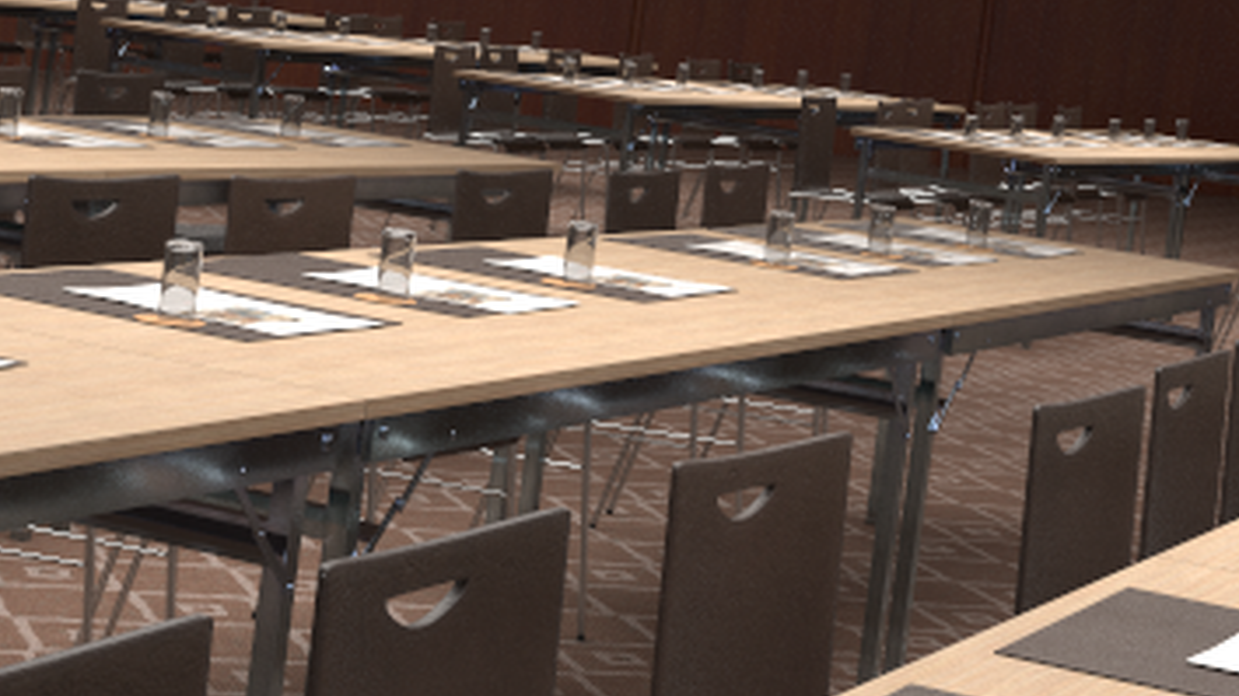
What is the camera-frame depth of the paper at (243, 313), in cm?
469.8
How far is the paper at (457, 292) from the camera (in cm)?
531.1
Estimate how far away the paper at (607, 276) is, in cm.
589.6
